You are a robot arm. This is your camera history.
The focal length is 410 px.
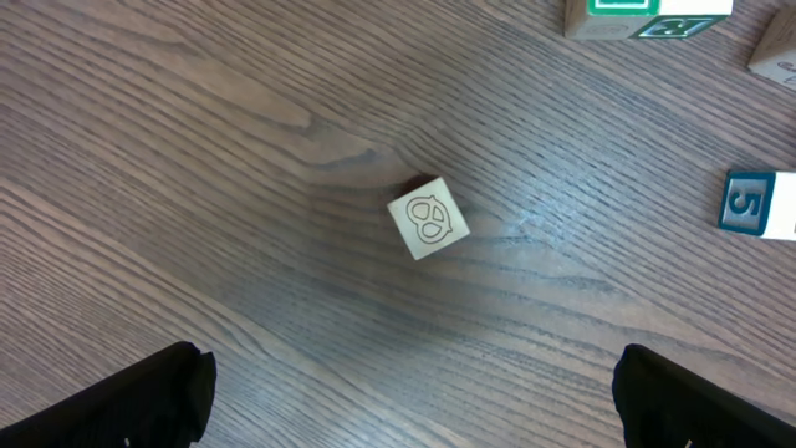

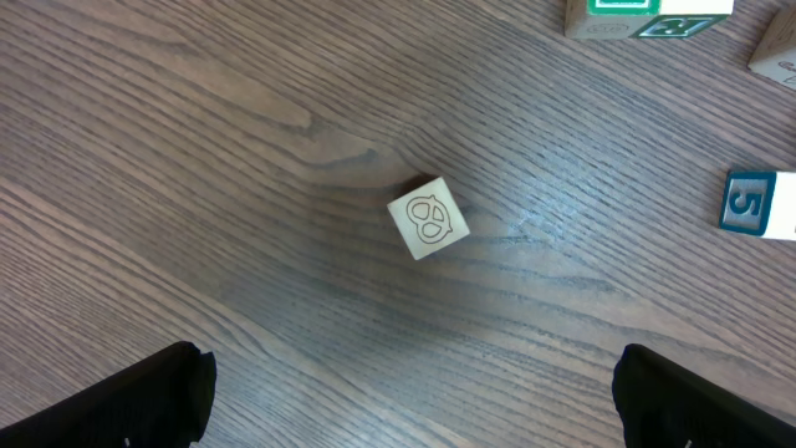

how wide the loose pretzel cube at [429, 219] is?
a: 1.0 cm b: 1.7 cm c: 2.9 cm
c
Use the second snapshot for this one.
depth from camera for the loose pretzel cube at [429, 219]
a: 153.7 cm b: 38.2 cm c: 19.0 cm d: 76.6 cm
c
